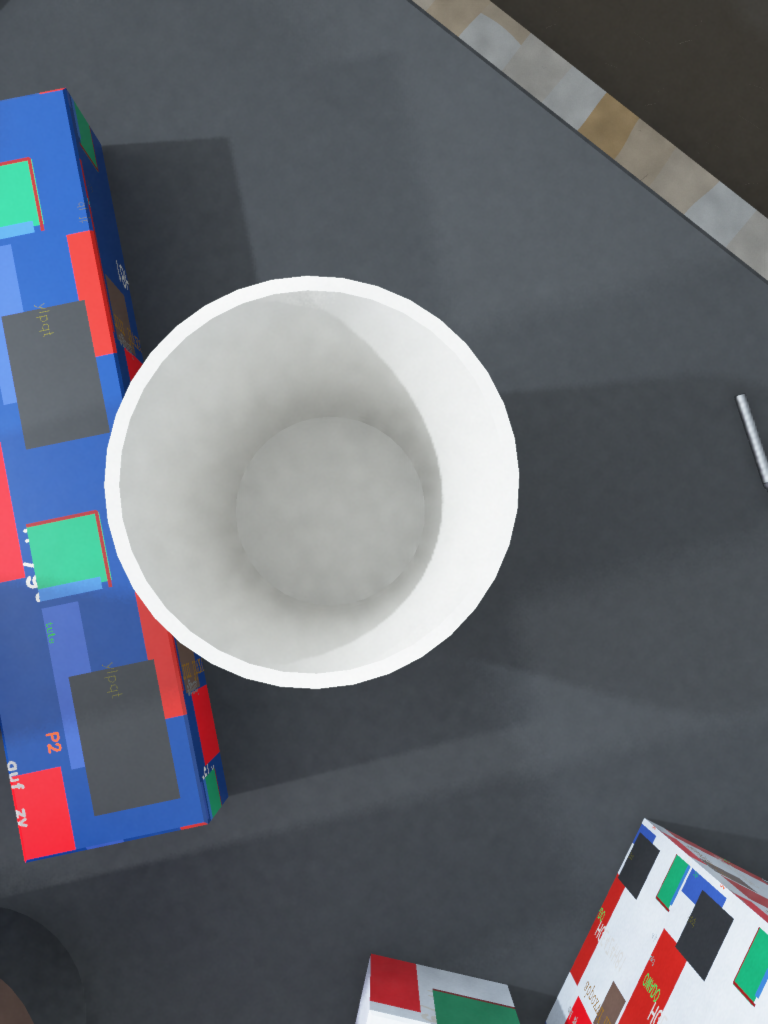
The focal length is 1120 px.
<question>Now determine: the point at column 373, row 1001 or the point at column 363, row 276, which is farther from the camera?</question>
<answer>the point at column 363, row 276</answer>
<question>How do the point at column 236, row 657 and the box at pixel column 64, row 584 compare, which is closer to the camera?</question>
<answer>the point at column 236, row 657</answer>
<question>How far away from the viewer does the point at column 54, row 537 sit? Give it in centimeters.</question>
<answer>28.4 cm</answer>
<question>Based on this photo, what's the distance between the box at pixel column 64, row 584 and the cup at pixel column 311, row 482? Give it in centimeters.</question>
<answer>7.6 cm</answer>
